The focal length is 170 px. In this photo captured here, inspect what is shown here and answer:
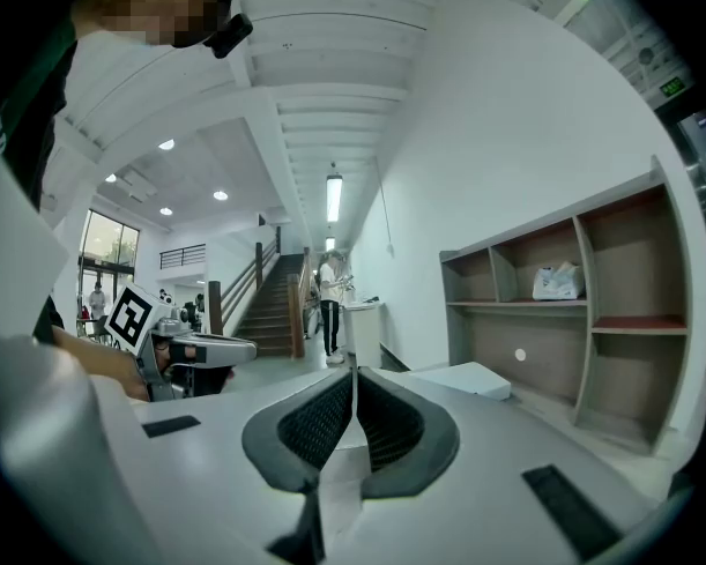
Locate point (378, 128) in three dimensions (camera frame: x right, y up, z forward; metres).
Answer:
(0.282, 1.729, 1.584)

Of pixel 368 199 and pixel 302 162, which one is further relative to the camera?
pixel 368 199

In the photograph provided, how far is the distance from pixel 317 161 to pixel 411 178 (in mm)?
1421

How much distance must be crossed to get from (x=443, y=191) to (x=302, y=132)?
1654mm

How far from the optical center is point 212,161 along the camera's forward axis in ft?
6.76

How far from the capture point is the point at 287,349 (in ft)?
8.78

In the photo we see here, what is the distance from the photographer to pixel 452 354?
800mm

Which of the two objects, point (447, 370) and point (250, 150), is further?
point (250, 150)

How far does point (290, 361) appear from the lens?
7.830 ft

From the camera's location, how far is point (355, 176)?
2.42 meters

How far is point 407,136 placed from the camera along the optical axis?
1214 mm

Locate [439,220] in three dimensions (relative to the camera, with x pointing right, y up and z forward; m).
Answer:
(0.555, 0.401, 1.019)

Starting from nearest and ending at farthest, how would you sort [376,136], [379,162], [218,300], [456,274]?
[456,274] → [376,136] → [379,162] → [218,300]

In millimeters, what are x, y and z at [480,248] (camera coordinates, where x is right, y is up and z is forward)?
(489, 129, 581)

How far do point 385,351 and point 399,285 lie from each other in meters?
1.13

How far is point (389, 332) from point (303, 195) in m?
2.57

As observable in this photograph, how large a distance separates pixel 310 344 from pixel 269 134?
3.12 m

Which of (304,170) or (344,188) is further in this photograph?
(344,188)

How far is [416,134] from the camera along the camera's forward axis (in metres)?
1.08

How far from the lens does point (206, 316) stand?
2353mm

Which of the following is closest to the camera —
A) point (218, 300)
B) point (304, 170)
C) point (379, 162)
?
point (379, 162)

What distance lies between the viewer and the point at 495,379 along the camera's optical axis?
49.1 cm

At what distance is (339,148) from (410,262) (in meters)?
1.67
